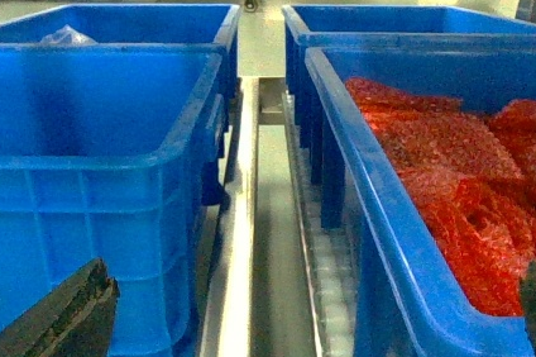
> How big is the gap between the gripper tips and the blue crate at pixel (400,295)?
about 10.1 cm
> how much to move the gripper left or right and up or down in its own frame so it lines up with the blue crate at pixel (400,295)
3.7 cm right, 7.0 cm down
